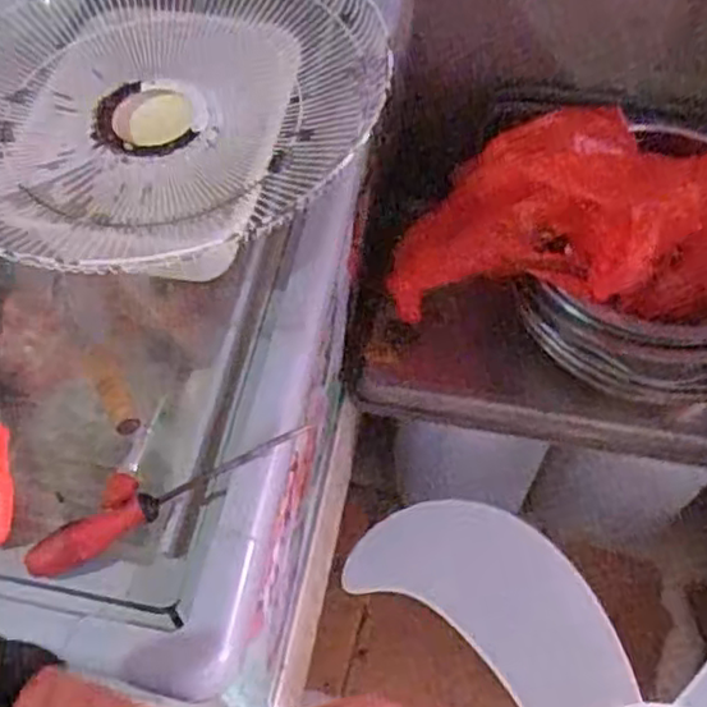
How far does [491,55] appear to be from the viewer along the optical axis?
1.219 meters

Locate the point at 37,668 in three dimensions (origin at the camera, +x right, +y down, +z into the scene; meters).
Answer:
(-0.148, 0.147, 0.381)

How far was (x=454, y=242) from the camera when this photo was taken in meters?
1.057

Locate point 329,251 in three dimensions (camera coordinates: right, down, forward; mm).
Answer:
(-25, -97, 793)

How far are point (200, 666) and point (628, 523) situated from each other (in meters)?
0.841

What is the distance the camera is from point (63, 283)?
91.5cm

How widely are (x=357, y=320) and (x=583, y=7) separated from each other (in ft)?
1.676

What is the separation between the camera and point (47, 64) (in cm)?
81.4

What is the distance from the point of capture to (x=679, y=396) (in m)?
1.047

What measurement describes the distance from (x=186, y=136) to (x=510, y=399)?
0.580 metres

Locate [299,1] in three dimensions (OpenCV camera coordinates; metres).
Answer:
(-0.056, -0.355, 0.834)

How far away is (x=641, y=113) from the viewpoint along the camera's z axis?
124.8 cm

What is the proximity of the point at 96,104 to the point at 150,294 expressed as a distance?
0.212 meters

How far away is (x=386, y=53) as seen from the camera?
2.396 ft

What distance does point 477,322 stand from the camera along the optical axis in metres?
1.087

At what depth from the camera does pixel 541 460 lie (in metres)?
1.188

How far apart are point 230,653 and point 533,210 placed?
642 millimetres

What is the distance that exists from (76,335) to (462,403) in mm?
522
